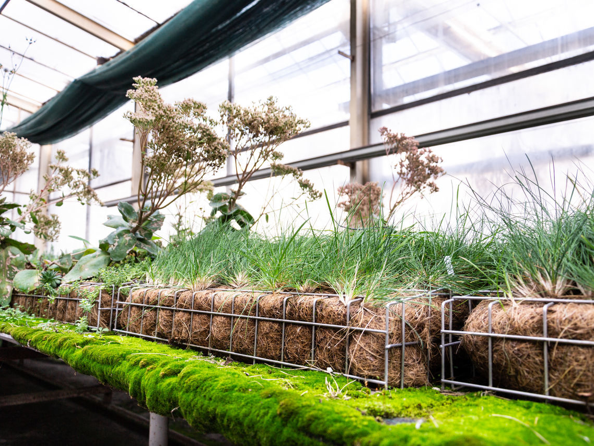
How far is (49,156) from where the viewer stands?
36.9 feet

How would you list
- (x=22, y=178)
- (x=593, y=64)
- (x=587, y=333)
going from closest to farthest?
1. (x=587, y=333)
2. (x=593, y=64)
3. (x=22, y=178)

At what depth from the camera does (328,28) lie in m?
5.17

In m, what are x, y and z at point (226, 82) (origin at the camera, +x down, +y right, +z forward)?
(-2.15, -1.09, 6.62)

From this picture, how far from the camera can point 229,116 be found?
2627 mm

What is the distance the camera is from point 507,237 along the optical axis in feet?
4.24

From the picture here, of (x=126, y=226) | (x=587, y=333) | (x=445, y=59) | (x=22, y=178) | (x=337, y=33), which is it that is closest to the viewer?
(x=587, y=333)

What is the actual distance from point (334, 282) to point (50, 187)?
3810 millimetres

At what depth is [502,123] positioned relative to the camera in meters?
3.46

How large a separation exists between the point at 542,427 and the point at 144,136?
2344 mm

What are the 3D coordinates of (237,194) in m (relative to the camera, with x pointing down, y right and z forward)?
(-0.18, -0.38, 2.78)

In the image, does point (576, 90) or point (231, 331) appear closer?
point (231, 331)

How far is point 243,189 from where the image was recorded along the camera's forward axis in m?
5.73

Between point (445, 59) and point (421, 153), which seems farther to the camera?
point (445, 59)

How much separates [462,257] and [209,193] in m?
2.32

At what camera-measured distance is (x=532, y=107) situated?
12.0 ft

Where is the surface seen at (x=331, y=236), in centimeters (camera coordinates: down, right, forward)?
(5, 13, 162)

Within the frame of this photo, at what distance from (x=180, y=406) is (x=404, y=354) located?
561 millimetres

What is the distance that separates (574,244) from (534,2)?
11.5ft

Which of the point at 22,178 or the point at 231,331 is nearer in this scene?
the point at 231,331

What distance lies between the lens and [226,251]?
1937 millimetres

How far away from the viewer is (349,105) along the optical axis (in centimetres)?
479

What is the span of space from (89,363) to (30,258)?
2.81 m
